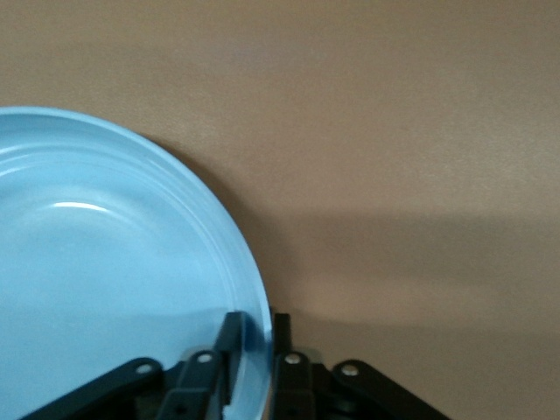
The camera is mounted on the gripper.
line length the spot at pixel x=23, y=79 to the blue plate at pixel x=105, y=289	10.8 cm
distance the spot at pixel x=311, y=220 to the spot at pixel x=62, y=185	11.8 cm
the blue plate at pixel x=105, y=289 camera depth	16.2 cm
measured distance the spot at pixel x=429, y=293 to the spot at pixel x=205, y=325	11.1 cm
